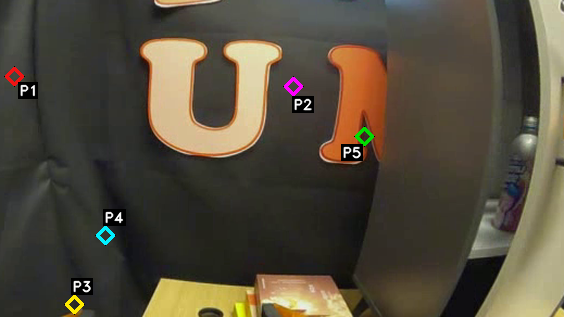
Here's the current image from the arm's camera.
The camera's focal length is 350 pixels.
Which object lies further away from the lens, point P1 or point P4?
point P4
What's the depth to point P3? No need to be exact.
0.77 meters
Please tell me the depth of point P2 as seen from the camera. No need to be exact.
0.83 meters
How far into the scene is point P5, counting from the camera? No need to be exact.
0.85 meters
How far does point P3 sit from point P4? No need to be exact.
0.26 meters
